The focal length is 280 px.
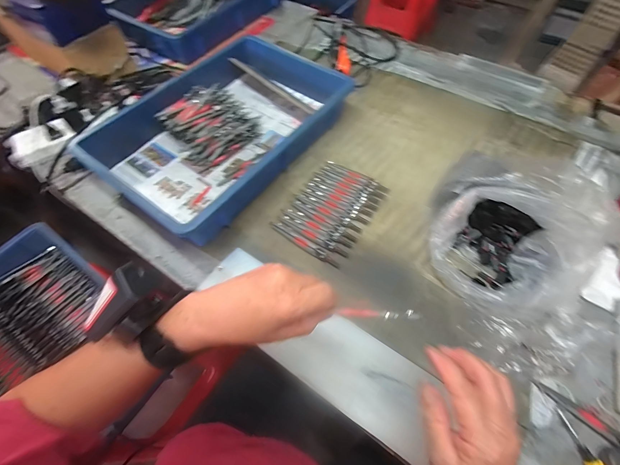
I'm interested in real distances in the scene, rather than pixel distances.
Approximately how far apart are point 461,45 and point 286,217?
226.8cm

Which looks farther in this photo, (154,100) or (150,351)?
(154,100)

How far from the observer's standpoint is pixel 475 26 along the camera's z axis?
1.985 m

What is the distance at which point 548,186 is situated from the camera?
0.394 metres

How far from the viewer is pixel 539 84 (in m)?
0.642

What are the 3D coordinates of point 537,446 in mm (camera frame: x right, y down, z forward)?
(254, 239, 317)

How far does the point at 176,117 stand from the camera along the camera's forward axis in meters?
0.525

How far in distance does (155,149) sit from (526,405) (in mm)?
693

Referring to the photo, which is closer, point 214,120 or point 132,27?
point 214,120

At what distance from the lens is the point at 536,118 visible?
0.593 m

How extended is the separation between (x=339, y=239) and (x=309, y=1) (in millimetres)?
1119

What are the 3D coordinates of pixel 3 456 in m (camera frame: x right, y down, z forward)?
(-0.208, 0.152, 0.192)

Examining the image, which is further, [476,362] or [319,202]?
[319,202]

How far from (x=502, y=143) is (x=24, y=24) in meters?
0.937

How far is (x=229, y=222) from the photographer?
459 mm

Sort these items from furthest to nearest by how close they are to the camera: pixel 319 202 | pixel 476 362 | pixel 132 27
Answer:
pixel 132 27
pixel 319 202
pixel 476 362

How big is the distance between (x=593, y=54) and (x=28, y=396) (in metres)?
1.565

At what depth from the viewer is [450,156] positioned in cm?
53.3

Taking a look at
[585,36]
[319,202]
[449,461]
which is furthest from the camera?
[585,36]

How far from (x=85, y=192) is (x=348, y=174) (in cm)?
46.8

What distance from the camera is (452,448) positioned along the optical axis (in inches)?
8.45

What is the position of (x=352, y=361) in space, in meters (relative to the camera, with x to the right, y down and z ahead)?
(0.053, 0.163, 0.358)

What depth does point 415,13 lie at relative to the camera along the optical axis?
1762 millimetres
